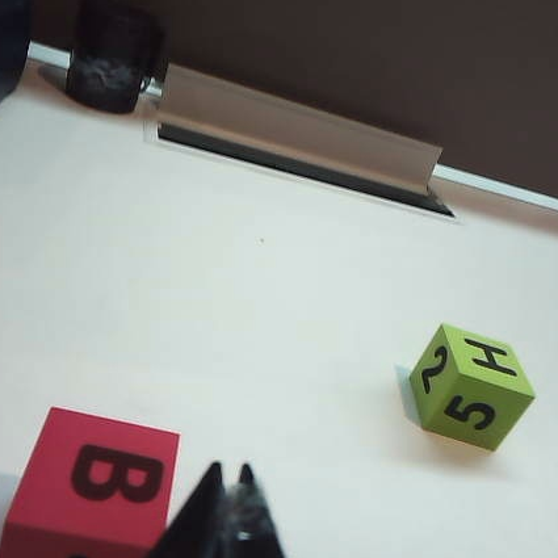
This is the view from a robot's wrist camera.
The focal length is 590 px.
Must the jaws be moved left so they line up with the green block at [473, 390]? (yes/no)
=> No
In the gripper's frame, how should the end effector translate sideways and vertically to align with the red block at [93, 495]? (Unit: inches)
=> Left 2.2 in and down 3.6 in
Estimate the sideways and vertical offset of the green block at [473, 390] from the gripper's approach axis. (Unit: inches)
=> Right 4.7 in and down 6.6 in
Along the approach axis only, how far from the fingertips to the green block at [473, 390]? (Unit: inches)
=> Approx. 8.2 in
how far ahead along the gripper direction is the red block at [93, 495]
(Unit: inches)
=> Approx. 2.8 in
